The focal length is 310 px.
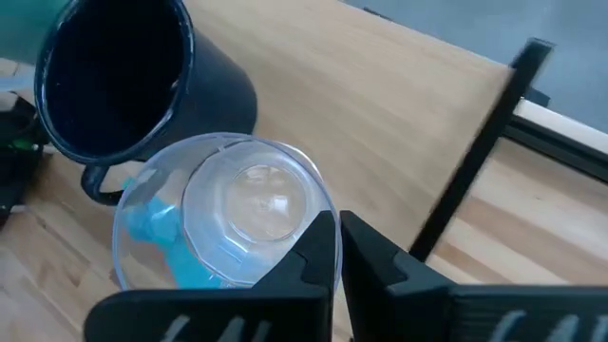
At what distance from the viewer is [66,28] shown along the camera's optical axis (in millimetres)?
174

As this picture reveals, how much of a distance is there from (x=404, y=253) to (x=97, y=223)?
50.2cm

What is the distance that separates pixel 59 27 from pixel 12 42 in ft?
0.215

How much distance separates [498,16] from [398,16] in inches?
13.79

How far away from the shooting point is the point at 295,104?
0.224 metres

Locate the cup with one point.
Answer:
(228, 214)

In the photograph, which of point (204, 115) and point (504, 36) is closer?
point (204, 115)

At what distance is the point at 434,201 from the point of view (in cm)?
19.3

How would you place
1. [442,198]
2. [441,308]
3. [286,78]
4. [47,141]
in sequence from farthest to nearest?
[47,141], [286,78], [442,198], [441,308]

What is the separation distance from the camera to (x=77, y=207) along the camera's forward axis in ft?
1.500

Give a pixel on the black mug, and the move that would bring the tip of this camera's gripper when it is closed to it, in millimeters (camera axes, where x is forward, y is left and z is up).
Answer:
(115,77), offset (92, 139, 81)

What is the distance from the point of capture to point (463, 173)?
160mm

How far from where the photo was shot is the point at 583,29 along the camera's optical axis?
1020 mm

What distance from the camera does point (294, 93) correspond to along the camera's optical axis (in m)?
0.225

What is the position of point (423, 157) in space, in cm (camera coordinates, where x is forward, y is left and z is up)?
(19.7, -7.2, 0.9)

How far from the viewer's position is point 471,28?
112.0 centimetres

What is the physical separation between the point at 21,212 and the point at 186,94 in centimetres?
53.1

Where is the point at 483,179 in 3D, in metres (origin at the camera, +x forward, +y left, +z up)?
(0.330, -0.186, -0.008)

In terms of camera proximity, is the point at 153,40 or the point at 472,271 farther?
the point at 472,271
